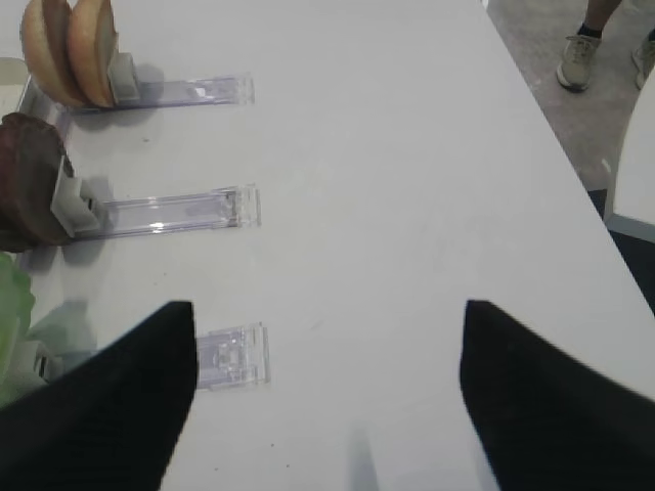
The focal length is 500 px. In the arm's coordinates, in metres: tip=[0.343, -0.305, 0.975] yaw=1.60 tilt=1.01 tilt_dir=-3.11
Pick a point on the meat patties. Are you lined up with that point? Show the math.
Meat patties: at (31, 194)
Spot straight below the gripper: (328, 479)
Offset right in the image ≈ -0.172 m
Offset up in the image ≈ 0.137 m
Image right, in the arm's axes = (cos(yaw), sin(yaw)) = (cos(1.60), sin(1.60)) = (-0.029, 1.000)
Image up, in the arm's axes = (-sin(yaw), cos(yaw)) = (-1.000, -0.029)
Move = offset right × image right + offset up × image up = -0.172 × (-0.029, 1.000) + 0.137 × (-1.000, -0.029) = (-0.132, -0.176) m
New position = tip + move = (0.343, -0.305) + (-0.132, -0.176) = (0.211, -0.481) m
Distance to move = √((-0.132)² + (-0.176)²) = 0.220 m
Lined up (within 0.02 m)? 0.220 ≥ 0.02, so no
